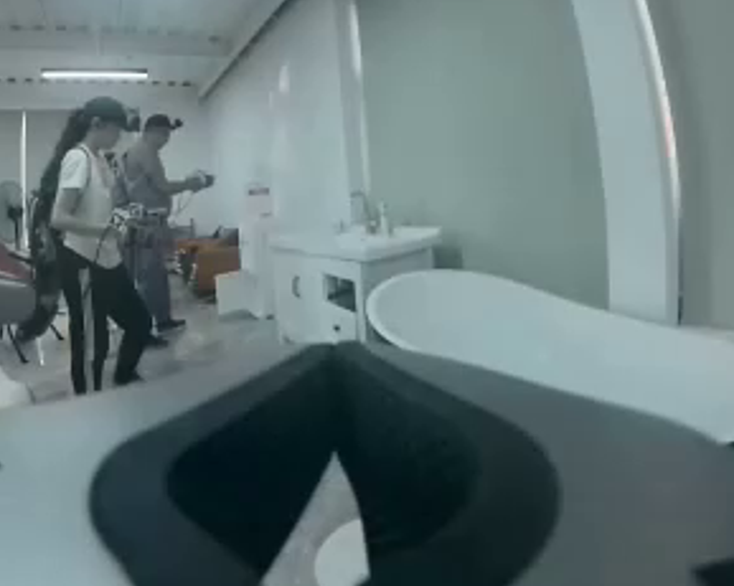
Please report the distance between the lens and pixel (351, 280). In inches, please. 68.5in
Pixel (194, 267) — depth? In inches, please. 151.2in
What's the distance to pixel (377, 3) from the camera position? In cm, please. 200.2cm
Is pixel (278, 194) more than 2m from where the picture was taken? yes
